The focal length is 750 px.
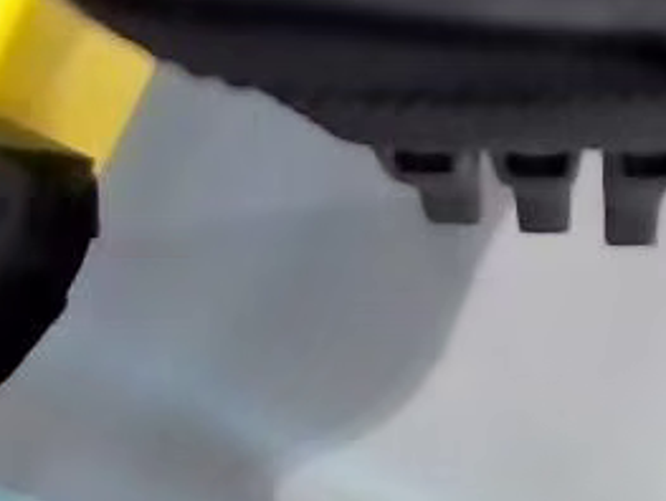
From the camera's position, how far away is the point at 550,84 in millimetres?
55

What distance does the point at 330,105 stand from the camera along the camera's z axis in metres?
0.067

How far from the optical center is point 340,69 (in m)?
0.060

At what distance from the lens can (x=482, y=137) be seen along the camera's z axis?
0.067 metres

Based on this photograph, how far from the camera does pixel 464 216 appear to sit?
0.467ft

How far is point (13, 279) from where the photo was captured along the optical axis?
1.428ft

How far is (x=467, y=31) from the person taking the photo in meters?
0.052
